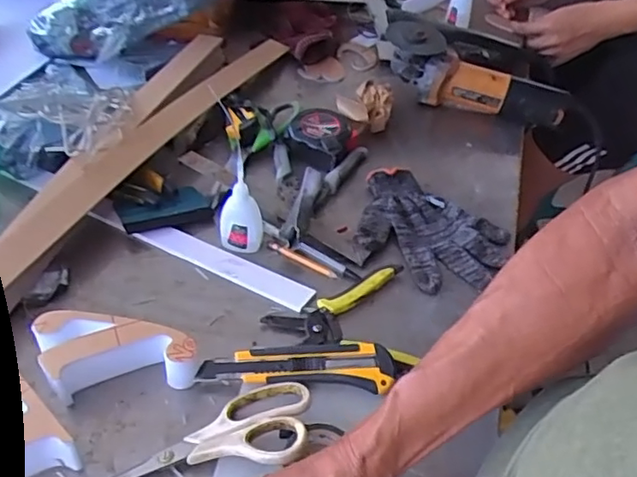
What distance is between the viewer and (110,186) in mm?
652

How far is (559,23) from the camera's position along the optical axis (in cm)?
101.4

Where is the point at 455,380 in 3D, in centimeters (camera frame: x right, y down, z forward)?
(8.5, 8.8, 36.7)

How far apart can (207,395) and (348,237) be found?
239mm

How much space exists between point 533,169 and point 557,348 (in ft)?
2.810

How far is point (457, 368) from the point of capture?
368 mm

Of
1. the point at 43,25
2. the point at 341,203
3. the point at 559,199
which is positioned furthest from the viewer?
the point at 559,199

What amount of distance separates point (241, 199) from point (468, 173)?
1.080ft

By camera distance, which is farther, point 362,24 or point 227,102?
point 362,24

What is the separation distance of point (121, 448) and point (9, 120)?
0.415m

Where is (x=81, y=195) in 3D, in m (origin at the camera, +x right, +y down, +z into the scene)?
(-0.252, -0.046, 0.632)

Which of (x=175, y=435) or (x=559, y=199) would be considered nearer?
(x=175, y=435)

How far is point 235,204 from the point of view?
601 millimetres

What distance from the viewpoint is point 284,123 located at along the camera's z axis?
0.784m

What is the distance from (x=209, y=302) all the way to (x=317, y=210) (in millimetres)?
180

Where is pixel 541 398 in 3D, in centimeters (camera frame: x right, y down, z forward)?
(14.5, 10.5, 38.7)

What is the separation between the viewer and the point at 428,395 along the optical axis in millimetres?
368

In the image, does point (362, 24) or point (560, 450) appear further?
point (362, 24)

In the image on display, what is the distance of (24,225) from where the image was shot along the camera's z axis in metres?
0.587

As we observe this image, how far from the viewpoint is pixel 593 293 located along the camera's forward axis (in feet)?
1.183

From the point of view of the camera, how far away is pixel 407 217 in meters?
0.682

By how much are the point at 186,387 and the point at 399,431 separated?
8.58 inches

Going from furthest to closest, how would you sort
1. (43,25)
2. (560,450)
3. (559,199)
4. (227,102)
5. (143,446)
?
1. (559,199)
2. (43,25)
3. (227,102)
4. (143,446)
5. (560,450)
